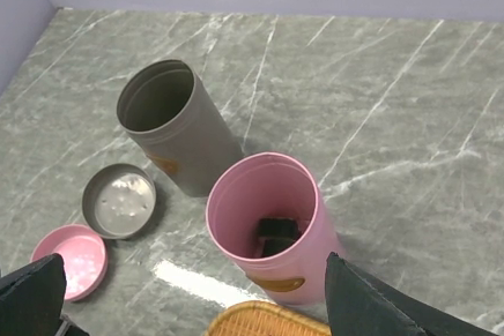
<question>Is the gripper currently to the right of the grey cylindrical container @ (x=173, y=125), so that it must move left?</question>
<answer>yes</answer>
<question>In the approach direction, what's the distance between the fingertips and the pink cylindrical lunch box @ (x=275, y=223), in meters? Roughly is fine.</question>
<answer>~0.23 meters</answer>
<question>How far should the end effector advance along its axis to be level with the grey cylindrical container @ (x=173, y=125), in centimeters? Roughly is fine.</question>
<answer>~31 centimeters</answer>
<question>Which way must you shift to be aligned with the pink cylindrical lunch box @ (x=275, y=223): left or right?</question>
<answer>right</answer>
